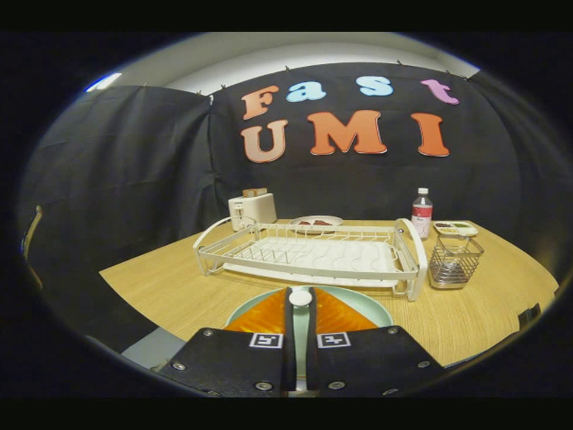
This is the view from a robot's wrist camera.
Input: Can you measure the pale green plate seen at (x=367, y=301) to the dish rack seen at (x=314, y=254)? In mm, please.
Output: around 242 millimetres
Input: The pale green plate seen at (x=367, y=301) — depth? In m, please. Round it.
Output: around 0.23 metres
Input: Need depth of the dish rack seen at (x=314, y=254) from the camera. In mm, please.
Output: around 465 millimetres
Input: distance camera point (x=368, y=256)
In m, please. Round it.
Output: around 0.42 metres
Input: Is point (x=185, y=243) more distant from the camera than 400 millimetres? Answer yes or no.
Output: yes
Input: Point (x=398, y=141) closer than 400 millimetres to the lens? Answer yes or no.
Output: no
